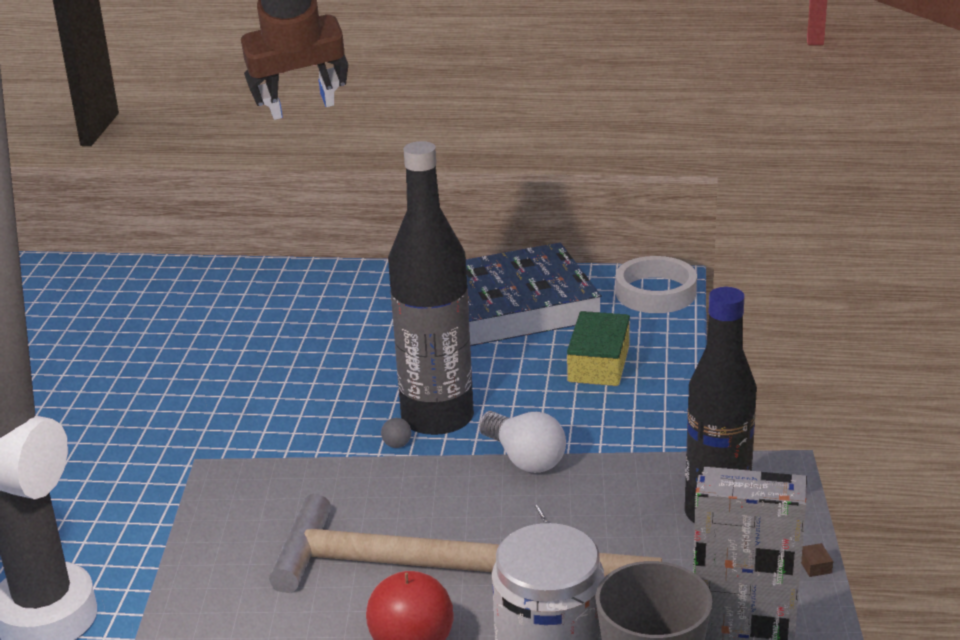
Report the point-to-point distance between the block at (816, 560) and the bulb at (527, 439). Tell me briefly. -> Roughly 1.0 feet.
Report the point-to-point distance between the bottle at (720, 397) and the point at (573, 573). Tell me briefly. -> Roughly 0.8 feet.
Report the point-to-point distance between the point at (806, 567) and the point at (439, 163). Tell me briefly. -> Roughly 8.7 feet.
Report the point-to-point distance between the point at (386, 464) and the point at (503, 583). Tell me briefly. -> Roughly 1.2 feet.
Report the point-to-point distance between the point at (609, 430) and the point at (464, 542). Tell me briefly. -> Roughly 0.8 feet.
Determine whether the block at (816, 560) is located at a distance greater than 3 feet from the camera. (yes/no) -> Yes
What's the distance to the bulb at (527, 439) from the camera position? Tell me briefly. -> Close to 4.8 feet.
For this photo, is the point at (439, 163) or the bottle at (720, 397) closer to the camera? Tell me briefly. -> The bottle at (720, 397) is nearer the lens.
